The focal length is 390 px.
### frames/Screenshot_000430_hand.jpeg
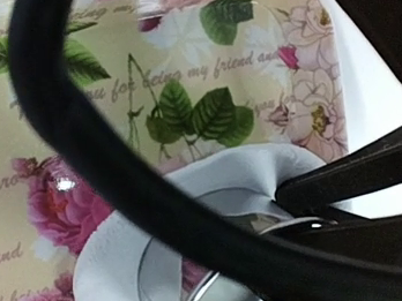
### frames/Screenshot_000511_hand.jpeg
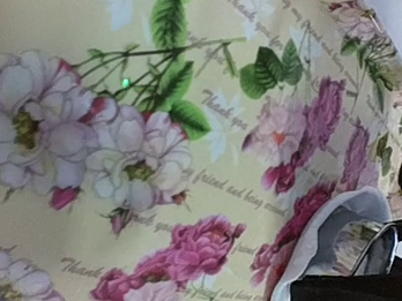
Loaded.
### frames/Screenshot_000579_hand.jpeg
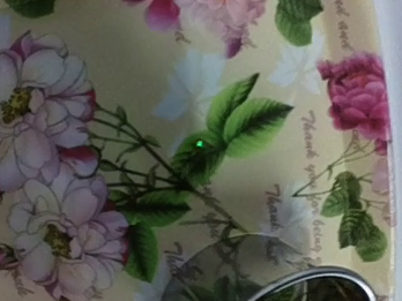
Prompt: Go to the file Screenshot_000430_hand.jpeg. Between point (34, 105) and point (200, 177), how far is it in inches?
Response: 4 inches

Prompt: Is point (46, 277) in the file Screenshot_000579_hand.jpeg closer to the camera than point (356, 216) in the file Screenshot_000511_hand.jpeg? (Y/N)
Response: Y

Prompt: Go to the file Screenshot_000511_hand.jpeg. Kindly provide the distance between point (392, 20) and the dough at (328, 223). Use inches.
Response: 5 inches

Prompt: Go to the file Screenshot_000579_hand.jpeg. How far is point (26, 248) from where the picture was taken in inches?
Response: 4 inches

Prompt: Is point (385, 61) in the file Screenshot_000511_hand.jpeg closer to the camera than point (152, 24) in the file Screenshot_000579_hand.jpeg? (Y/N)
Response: N

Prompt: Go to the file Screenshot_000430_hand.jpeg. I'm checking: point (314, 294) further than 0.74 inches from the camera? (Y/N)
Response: Y

